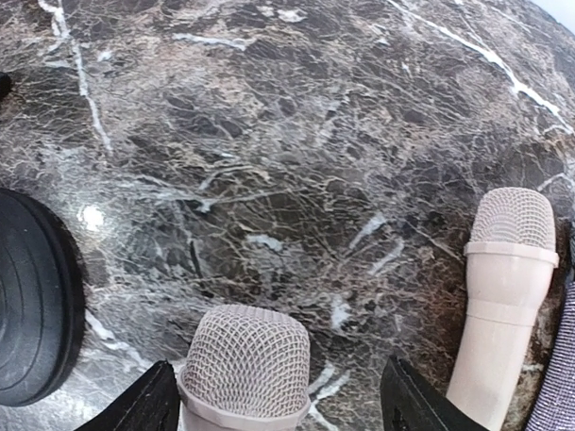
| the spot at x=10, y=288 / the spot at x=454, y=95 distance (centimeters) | 25.8 |
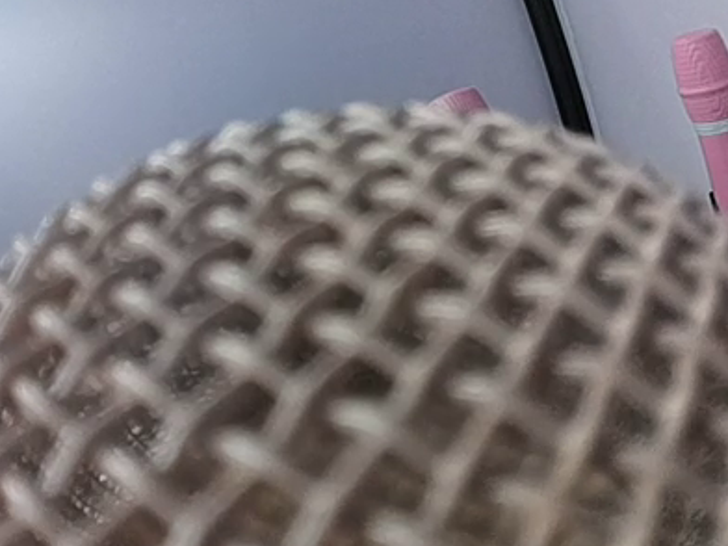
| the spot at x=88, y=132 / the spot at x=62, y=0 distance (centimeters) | 16.6 |
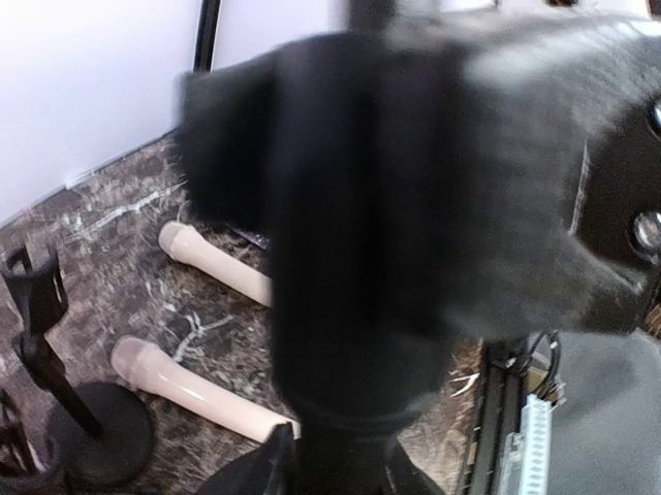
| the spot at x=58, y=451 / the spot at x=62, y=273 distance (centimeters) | 23.7 |
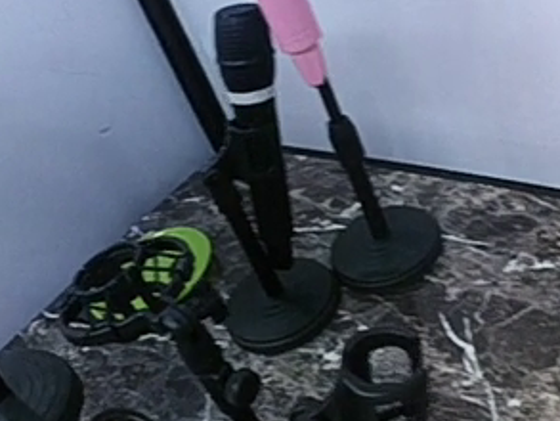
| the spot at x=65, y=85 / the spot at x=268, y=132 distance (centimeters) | 41.2 |
